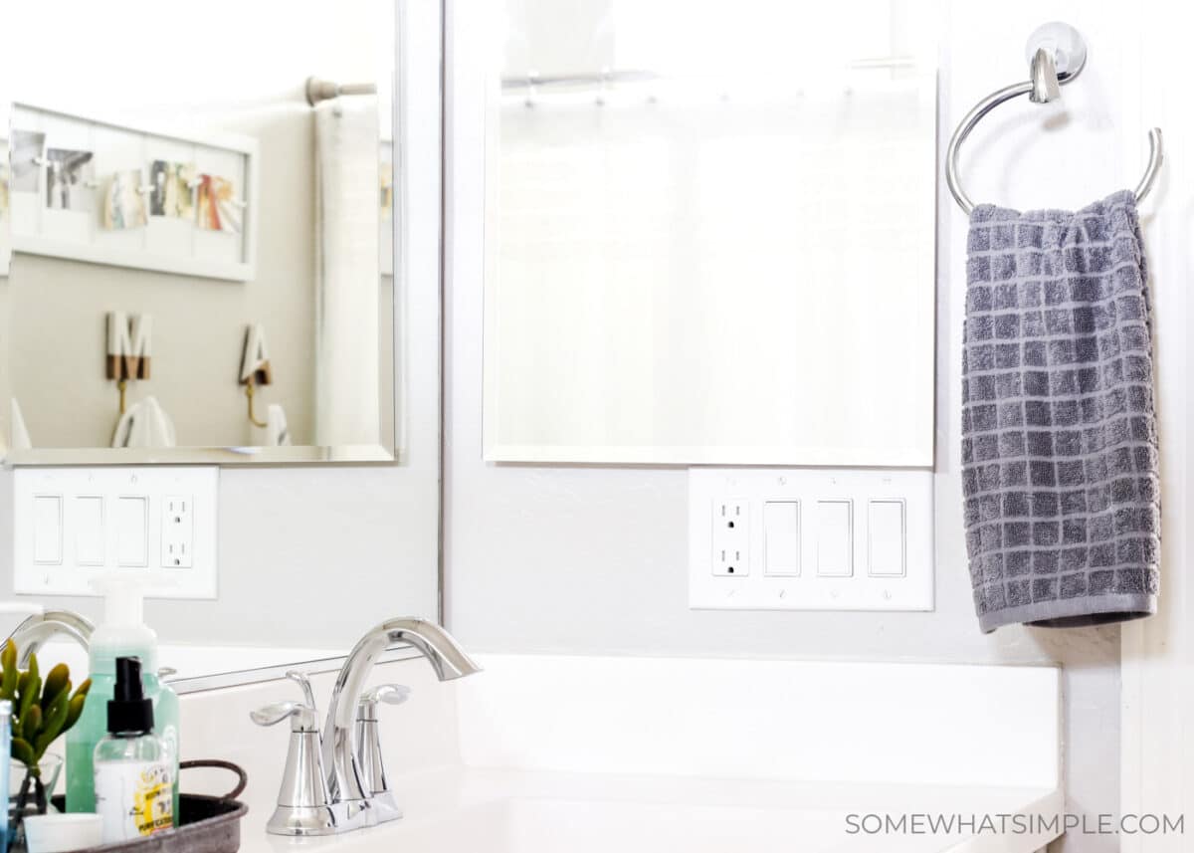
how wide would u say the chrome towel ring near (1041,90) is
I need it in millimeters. 163 millimeters
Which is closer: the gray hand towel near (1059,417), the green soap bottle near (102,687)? the green soap bottle
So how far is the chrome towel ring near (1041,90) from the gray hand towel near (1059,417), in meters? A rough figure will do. 0.27 meters
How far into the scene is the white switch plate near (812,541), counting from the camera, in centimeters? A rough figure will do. 165 centimeters
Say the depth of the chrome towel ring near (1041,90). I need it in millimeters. 1586 millimeters
